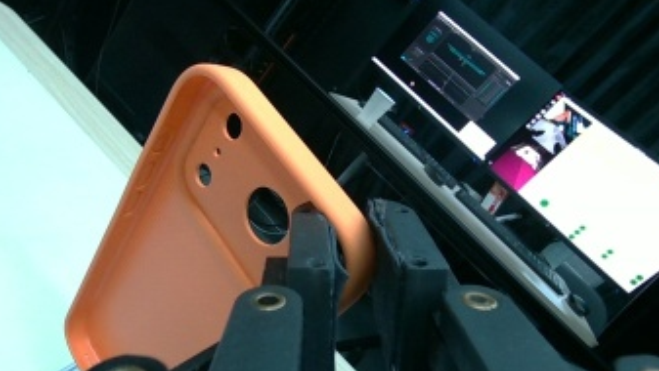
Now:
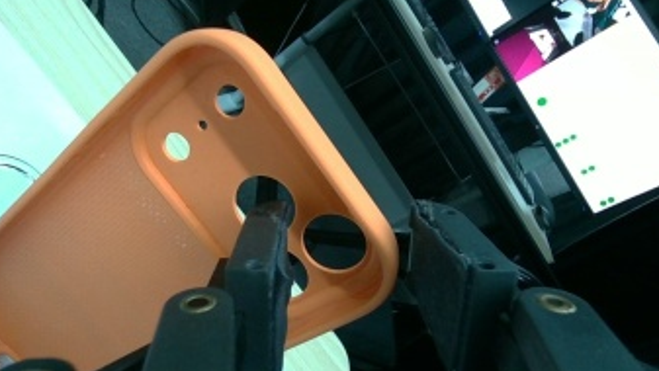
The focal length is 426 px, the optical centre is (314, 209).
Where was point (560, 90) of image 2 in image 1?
[558, 192]
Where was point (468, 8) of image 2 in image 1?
[459, 143]
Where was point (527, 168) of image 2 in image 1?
[554, 264]
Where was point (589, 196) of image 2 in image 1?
[617, 277]
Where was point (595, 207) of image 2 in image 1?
[627, 287]
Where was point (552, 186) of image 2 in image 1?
[590, 278]
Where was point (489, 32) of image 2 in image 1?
[482, 156]
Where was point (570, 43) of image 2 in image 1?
[551, 153]
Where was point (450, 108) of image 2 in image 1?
[456, 223]
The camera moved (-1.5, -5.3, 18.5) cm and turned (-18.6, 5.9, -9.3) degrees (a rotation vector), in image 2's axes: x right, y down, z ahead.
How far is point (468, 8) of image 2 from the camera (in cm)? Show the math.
Match in image 1: (459, 143)
Lens distortion: small
Without the rotation = (459, 143) rotated by (18.6, -5.9, 9.3) degrees = (444, 17)
Disparity in x = 444 − 468 = -24 px
Pixels from centre = 444 − 314 = 130 px
Depth = (focal length × move right − pixels from centre × move ahead) ÷ disparity = (426 × (-1.5) − 130 × 18.5) ÷ (-24) = (-639 − 2405) ÷ (-24) = -3044 ÷ (-24) = 126.8 cm
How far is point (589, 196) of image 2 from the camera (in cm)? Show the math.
Match in image 1: (617, 277)
Lens distortion: small
Without the rotation = (617, 277) rotated by (18.6, -5.9, 9.3) degrees = (549, 179)
Disparity in x = 549 − 589 = -40 px
Pixels from centre = 549 − 314 = 235 px
Depth = (focal length × move right − pixels from centre × move ahead) ÷ disparity = (426 × (-1.5) − 235 × 18.5) ÷ (-40) = (-639 − 4347.5) ÷ (-40) = -4986.5 ÷ (-40) = 124.7 cm
